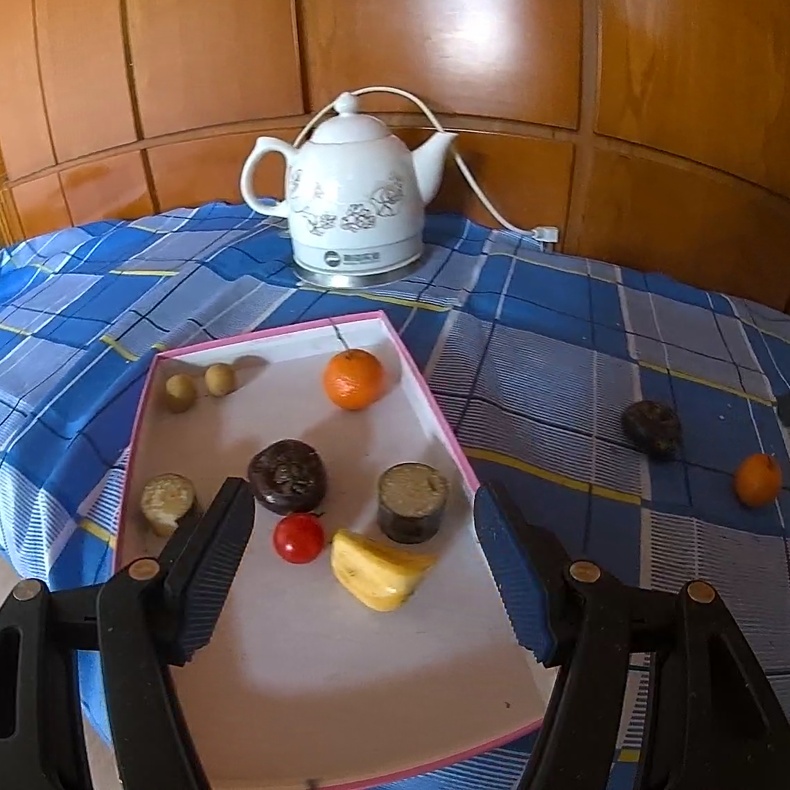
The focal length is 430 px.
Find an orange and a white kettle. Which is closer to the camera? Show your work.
Orange: pixel (353, 378), depth ≈ 27.7 cm
White kettle: pixel (348, 208), depth ≈ 38.7 cm
Compare the depths: 27.7 < 38.7
Closer to the camera: orange
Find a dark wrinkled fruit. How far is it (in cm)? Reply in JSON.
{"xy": [287, 474], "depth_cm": 22.0}
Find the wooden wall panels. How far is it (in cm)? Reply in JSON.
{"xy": [435, 28], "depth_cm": 40.2}
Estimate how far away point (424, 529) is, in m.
0.202
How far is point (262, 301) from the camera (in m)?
0.424
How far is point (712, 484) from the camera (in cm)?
21.8
